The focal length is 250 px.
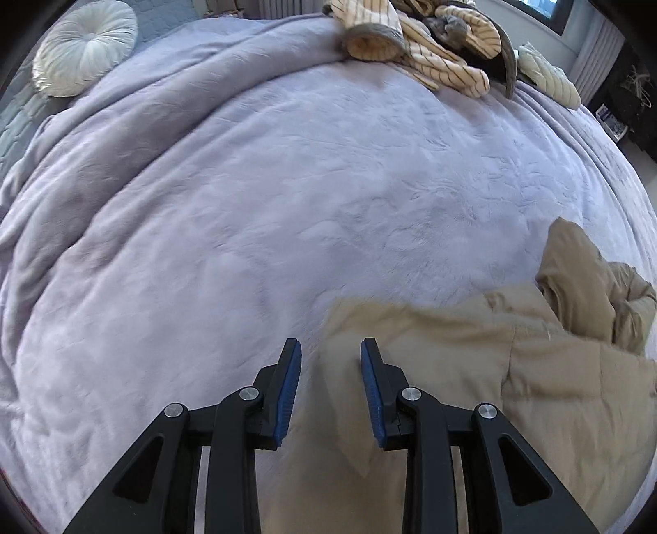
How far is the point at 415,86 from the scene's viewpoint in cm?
31.8

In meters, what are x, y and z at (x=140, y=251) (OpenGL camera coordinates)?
(-0.193, 0.029, -0.200)

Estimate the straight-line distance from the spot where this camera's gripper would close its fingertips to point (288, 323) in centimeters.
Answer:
6.1

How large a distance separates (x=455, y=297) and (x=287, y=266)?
0.135 metres

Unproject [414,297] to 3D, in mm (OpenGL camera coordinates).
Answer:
(62, -13, -183)

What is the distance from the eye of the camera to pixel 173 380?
6.51 inches

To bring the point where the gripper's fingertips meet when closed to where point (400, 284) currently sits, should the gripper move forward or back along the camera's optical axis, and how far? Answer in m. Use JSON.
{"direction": "forward", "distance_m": 0.057}

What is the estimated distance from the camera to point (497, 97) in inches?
13.42

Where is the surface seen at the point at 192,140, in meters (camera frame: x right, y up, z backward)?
(-0.174, 0.172, -0.244)

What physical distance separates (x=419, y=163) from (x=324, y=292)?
0.570ft

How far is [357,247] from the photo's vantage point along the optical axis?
0.654ft

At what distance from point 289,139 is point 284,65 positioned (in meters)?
0.198

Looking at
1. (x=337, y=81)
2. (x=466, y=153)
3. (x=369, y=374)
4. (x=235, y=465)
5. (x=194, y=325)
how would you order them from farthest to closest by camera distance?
(x=337, y=81)
(x=466, y=153)
(x=194, y=325)
(x=369, y=374)
(x=235, y=465)

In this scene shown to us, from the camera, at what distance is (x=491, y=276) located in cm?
19.3

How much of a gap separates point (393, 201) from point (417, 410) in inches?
7.40

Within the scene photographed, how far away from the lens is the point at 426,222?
20.9 cm

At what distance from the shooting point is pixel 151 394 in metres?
0.159

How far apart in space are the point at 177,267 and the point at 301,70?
0.377m

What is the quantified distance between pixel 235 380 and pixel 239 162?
21.2cm

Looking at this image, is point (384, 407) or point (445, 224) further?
point (445, 224)

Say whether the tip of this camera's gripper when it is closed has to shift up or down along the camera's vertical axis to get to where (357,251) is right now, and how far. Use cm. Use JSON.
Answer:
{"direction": "up", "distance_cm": 5.7}

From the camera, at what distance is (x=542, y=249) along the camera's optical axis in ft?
0.690

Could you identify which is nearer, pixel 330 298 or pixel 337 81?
pixel 330 298

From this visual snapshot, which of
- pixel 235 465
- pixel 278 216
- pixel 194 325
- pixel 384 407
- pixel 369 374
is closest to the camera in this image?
pixel 235 465

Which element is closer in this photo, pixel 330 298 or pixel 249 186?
pixel 330 298

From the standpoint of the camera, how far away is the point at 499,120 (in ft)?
0.986

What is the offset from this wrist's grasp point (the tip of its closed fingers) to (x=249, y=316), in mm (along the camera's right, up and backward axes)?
(-63, 7, -53)
